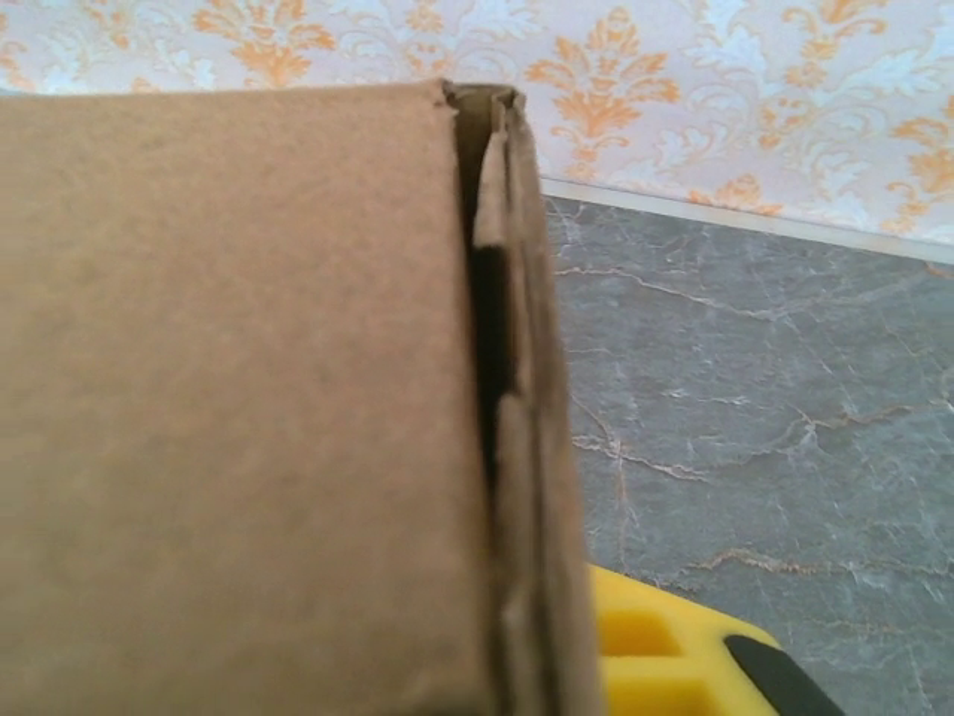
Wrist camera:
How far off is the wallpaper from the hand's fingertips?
About 220 millimeters from the wallpaper.
